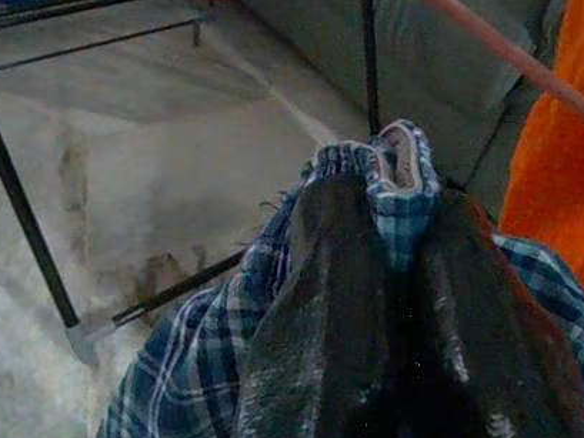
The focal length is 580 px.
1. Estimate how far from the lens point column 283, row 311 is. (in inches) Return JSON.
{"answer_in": 2.7}
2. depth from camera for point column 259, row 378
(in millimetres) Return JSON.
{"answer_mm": 63}
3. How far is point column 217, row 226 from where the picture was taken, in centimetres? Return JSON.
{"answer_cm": 96.8}
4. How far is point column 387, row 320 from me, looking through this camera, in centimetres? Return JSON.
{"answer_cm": 6.4}
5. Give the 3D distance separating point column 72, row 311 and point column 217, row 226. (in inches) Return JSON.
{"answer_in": 10.9}
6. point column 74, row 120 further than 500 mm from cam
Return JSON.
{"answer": true}
